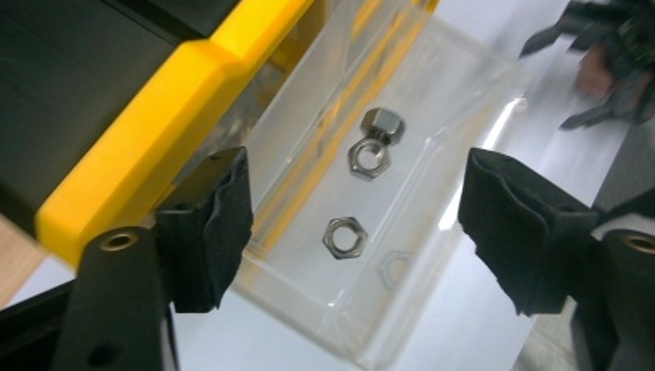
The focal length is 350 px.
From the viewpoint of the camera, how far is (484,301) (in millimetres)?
396

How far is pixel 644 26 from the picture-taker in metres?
0.332

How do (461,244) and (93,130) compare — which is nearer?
(93,130)

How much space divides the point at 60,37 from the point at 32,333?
0.083 m

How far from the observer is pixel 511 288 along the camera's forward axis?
0.089 meters

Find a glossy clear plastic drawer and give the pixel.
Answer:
(410, 193)

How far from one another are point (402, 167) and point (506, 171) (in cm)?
33.8

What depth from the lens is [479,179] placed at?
97mm

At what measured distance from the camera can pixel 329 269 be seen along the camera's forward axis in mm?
398

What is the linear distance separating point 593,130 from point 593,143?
17 mm

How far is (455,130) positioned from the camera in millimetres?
437

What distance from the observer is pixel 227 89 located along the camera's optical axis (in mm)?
107

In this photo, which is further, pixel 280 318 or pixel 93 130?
pixel 280 318

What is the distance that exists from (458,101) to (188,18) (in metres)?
0.398

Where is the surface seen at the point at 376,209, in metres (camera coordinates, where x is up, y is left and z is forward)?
(-0.029, -0.058, 0.414)

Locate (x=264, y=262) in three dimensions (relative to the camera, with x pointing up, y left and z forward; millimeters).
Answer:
(-88, 72, 398)

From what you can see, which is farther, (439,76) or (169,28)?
(439,76)

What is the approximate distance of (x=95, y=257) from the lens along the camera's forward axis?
0.222 ft
